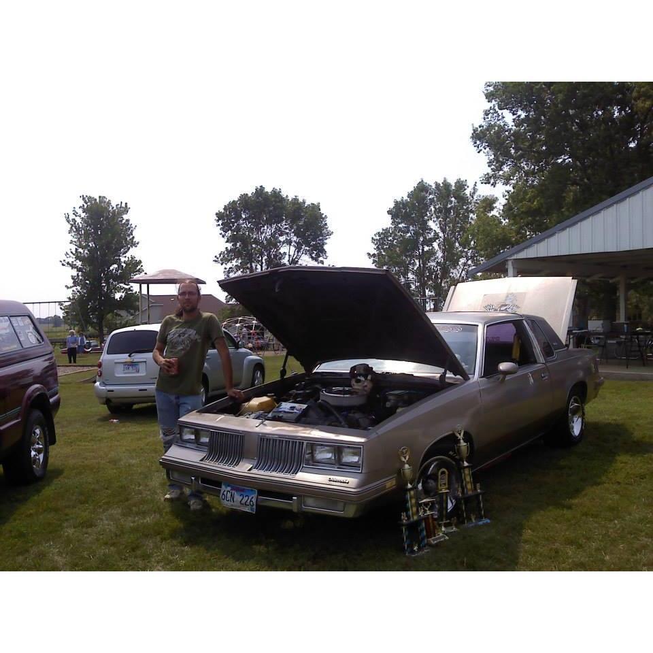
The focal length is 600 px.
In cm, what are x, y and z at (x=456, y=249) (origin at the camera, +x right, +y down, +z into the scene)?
(1084, -646, 5047)

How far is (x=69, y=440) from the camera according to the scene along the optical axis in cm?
824

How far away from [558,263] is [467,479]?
14883 millimetres

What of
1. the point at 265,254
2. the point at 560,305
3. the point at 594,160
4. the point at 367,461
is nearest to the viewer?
the point at 367,461

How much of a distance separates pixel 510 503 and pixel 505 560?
118cm

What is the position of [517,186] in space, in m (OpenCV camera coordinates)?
(9.82, -7.17, 30.92)

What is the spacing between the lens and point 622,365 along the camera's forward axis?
15.9 meters

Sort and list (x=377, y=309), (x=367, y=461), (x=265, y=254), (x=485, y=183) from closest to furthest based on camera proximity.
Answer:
(x=367, y=461)
(x=377, y=309)
(x=485, y=183)
(x=265, y=254)

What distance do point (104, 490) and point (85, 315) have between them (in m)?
30.4

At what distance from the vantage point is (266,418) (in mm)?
4809

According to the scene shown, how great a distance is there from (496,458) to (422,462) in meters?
1.30

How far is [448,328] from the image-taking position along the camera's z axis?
19.6 feet

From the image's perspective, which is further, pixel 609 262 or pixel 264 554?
pixel 609 262

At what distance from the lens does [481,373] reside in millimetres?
5262

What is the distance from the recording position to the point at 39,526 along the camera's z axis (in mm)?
4785

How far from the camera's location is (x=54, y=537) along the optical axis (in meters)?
4.55

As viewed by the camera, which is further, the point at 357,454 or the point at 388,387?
the point at 388,387

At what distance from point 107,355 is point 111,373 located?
12.2 inches

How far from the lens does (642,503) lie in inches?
196

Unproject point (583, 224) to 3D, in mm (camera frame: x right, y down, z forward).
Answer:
(6206, -2458, 14578)

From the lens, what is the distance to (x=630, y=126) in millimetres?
25938

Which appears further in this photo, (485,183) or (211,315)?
(485,183)

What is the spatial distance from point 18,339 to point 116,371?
3699 millimetres
